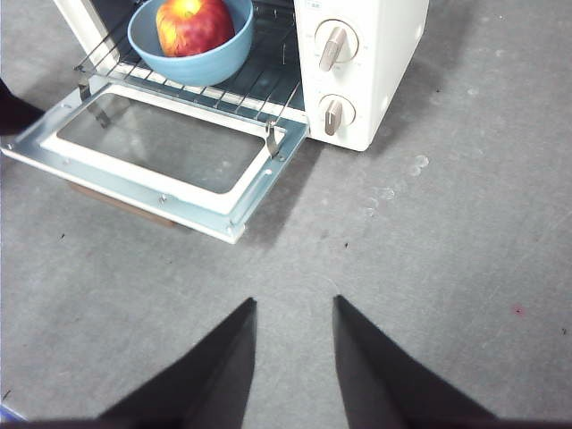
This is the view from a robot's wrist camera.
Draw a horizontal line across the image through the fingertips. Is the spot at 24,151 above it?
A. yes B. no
A
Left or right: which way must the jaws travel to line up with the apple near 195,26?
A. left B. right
A
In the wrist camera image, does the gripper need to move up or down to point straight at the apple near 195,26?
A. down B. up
B
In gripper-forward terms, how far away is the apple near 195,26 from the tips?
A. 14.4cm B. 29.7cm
B
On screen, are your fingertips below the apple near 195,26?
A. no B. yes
B
